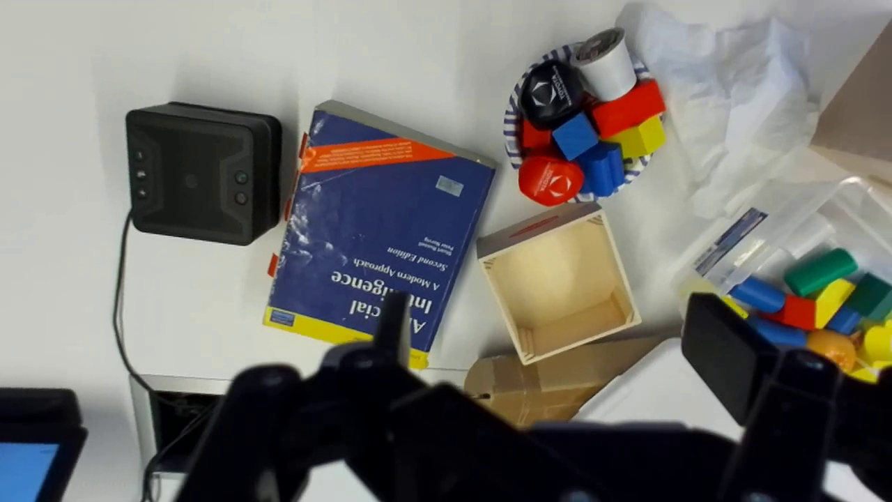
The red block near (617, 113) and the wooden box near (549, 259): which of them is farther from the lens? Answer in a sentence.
Comparing the wooden box near (549, 259) and the red block near (617, 113), the more distant object is the wooden box.
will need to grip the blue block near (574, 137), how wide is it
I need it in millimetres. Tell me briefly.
Width-wise, the blue block near (574, 137) comes in at 33 millimetres.
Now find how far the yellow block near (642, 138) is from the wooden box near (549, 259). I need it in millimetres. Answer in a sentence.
Taking depth into account, the wooden box near (549, 259) and the yellow block near (642, 138) are 167 millimetres apart.
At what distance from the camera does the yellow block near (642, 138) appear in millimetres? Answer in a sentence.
The yellow block near (642, 138) has a depth from the camera of 469 millimetres.
